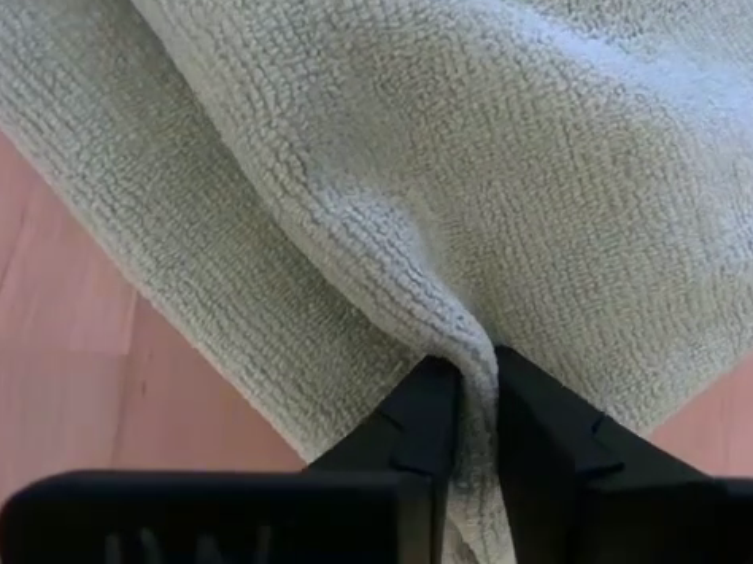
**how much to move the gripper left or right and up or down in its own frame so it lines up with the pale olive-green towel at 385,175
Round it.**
Left 2 cm, then up 4 cm.

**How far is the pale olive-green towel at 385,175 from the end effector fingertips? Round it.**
5 cm.

